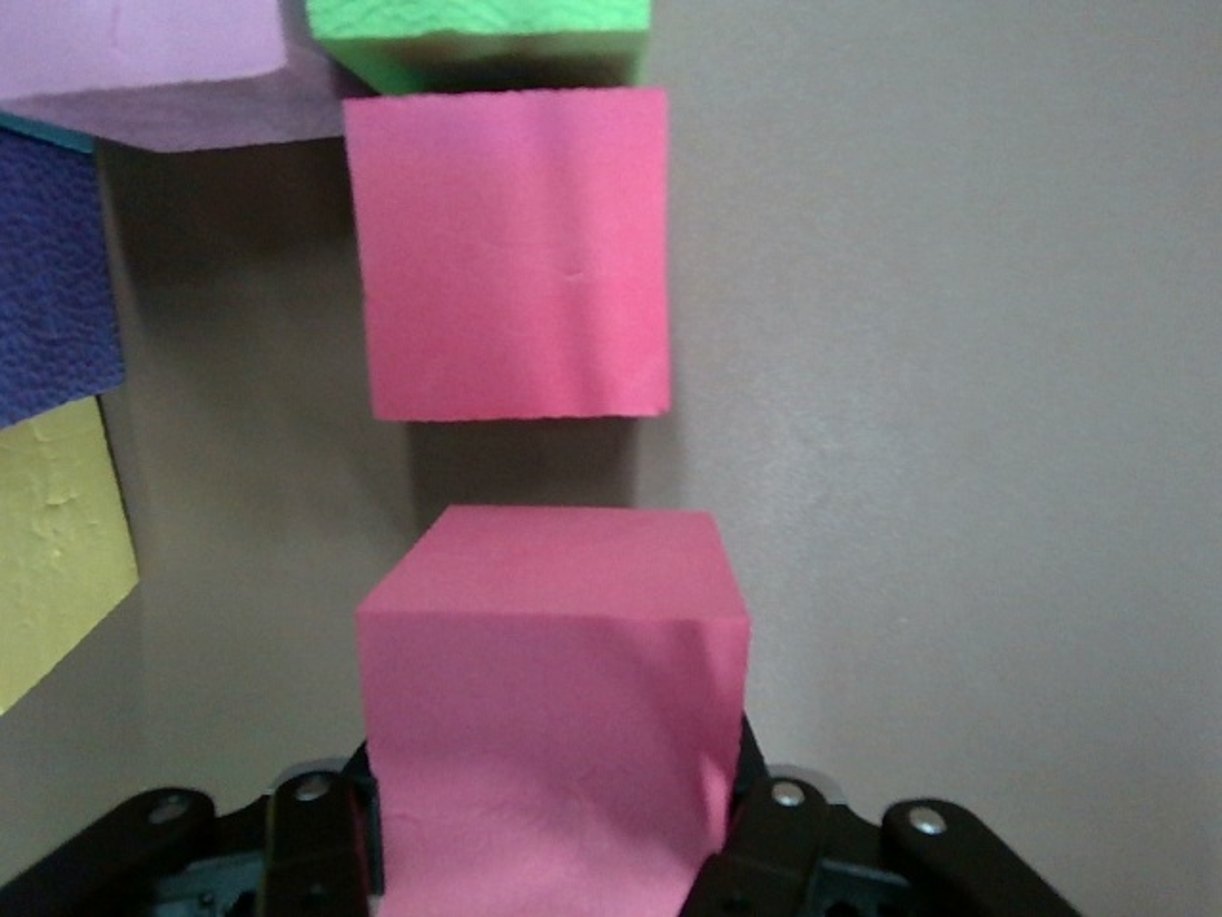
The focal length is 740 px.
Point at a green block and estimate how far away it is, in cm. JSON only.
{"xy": [405, 46], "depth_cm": 13.3}
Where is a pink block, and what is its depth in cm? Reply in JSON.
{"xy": [554, 654], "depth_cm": 10.9}
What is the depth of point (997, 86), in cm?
18.3
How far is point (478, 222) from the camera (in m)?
0.137
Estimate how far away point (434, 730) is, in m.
0.112
